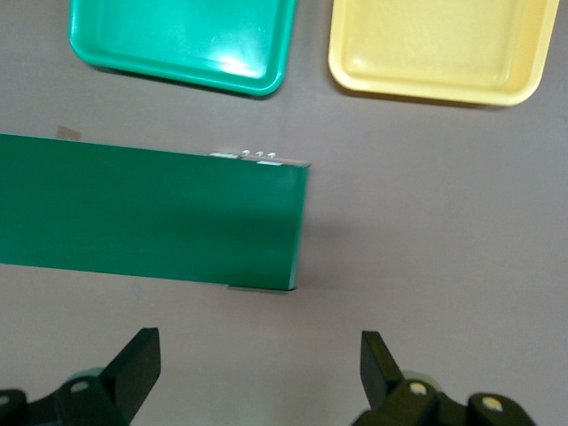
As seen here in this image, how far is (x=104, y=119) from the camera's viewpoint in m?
0.436

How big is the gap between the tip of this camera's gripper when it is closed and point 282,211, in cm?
24.3

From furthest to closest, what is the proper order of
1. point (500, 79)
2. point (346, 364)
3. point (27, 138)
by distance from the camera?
1. point (346, 364)
2. point (500, 79)
3. point (27, 138)

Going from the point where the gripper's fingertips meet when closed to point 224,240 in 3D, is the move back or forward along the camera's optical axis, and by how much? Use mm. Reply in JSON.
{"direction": "forward", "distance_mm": 236}

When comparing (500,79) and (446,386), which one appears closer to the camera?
(500,79)

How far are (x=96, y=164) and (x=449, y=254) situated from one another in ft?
1.534

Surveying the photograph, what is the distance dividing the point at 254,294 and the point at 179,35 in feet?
1.153

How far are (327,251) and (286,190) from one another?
13.0cm

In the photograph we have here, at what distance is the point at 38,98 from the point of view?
42.9 cm

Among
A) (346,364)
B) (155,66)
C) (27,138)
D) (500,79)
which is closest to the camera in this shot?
(27,138)

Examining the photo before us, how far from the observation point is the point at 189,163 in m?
0.380

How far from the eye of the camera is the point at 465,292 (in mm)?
497

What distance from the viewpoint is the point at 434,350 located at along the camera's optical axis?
513 mm

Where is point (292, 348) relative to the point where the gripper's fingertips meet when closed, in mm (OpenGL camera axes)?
(20, -138, -341)

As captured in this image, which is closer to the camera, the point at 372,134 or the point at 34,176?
the point at 34,176

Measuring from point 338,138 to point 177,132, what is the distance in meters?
0.210

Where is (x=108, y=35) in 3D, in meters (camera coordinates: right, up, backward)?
(-0.218, 0.220, -0.417)

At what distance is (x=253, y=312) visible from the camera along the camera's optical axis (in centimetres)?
49.2

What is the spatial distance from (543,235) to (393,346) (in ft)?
0.875

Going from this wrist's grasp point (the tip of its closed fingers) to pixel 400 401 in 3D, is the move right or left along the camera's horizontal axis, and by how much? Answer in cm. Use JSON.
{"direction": "right", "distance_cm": 4.4}

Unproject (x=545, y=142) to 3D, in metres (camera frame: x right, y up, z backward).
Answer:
(0.350, 0.097, -0.460)

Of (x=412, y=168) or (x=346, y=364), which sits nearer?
(x=412, y=168)

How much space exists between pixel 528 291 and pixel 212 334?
1.531ft

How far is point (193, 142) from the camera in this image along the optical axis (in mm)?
445

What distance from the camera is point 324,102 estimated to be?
0.441 m

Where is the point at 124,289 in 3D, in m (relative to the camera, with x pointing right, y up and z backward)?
(-0.227, -0.106, -0.479)

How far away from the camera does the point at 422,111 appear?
44.7 cm
